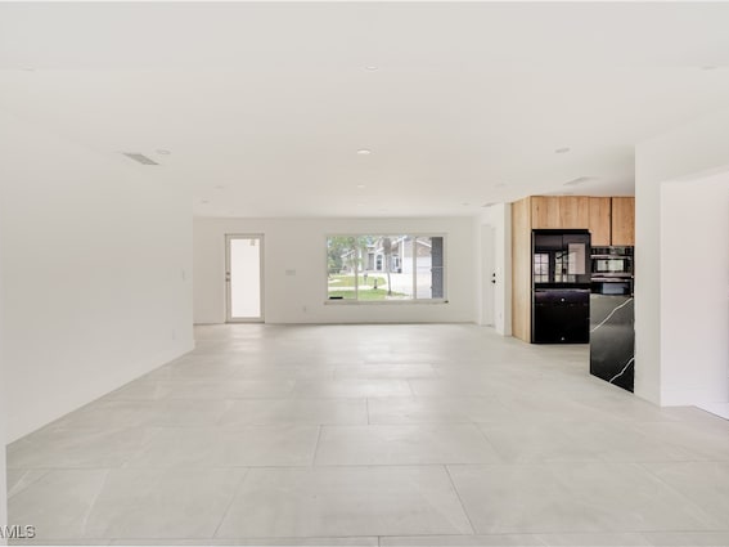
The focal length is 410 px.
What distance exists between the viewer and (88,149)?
3915 millimetres

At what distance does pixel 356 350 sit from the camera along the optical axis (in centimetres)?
638

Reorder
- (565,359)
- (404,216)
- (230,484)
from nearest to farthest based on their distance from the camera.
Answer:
(230,484)
(565,359)
(404,216)

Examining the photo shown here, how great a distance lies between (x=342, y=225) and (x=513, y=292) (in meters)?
4.00

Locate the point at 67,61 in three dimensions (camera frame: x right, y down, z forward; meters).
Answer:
(-1.23, -0.88, 1.69)

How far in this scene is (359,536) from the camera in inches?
77.4

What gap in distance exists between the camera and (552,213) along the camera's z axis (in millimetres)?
6916

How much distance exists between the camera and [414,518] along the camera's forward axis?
2100 millimetres

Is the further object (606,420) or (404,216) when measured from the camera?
(404,216)

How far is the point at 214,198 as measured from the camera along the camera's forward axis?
664 centimetres

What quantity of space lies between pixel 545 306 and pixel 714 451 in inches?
160

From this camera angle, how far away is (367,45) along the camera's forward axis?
5.23ft

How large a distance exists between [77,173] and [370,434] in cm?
355

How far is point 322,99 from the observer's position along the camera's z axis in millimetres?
2765

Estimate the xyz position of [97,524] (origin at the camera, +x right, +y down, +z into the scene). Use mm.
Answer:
(-1356, 1271, 2060)

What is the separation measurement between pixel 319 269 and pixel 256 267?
1.49 meters

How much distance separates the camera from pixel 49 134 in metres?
3.44

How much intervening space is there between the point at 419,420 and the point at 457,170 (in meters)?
2.93

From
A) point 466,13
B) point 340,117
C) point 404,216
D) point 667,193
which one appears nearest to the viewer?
point 466,13

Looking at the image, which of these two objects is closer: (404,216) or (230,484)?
(230,484)

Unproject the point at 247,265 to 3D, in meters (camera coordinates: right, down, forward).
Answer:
(-2.74, -0.18, 9.55)

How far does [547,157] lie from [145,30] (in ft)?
13.2

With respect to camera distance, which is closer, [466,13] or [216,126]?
[466,13]
